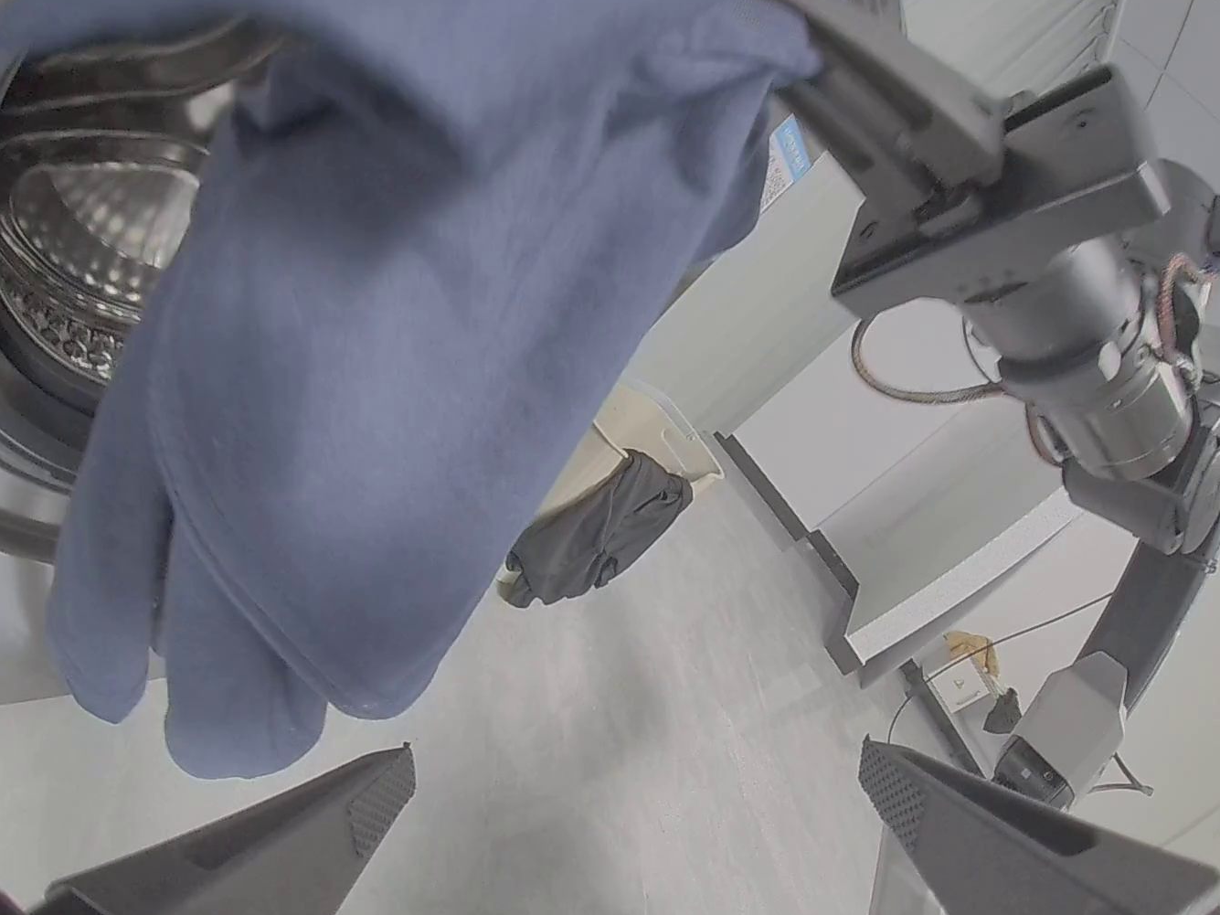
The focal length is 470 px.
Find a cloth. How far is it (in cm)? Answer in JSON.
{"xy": [588, 541], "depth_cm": 68.6}
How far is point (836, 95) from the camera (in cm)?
9.2
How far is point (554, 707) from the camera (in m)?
0.728
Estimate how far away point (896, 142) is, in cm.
9.3
